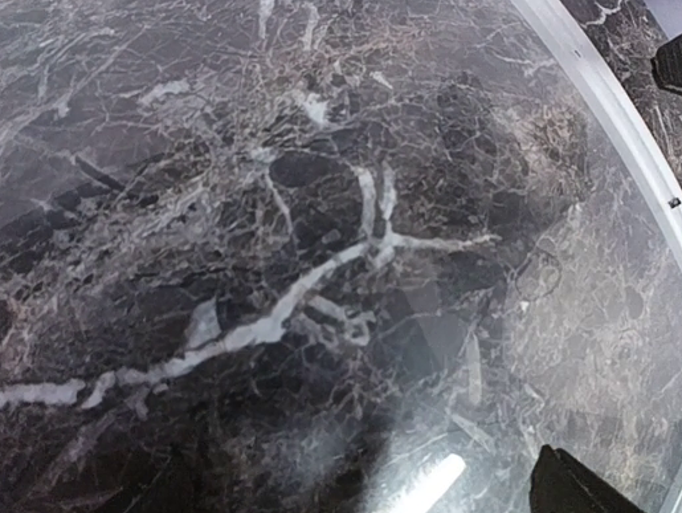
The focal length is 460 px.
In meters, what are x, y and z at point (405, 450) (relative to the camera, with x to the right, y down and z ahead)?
(0.019, 0.057, 0.124)

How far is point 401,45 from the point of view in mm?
161

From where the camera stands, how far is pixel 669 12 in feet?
1.118

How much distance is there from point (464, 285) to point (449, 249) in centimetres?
1.3

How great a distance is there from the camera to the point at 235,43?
13.3 cm

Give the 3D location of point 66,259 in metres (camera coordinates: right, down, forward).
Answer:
(-0.069, 0.001, 0.101)

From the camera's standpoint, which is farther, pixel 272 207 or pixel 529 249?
pixel 529 249

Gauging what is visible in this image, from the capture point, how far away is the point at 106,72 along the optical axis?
4.49 inches

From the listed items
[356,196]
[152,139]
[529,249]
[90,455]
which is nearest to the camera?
[90,455]

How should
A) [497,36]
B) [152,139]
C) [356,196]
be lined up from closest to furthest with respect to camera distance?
[152,139] → [356,196] → [497,36]

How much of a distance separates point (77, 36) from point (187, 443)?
12.1cm

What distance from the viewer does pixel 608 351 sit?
0.169 metres

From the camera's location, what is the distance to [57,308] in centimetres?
9.7

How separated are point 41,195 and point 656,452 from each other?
0.876ft

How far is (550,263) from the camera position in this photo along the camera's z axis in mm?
164

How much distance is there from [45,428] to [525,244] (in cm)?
16.5

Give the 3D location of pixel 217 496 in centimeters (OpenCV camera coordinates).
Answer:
(-3.1, 6.1, 10.2)

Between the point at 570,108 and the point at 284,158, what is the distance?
153mm

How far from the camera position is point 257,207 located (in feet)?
0.406

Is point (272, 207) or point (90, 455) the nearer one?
point (90, 455)

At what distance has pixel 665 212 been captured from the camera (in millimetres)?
205

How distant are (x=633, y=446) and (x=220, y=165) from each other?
0.672ft
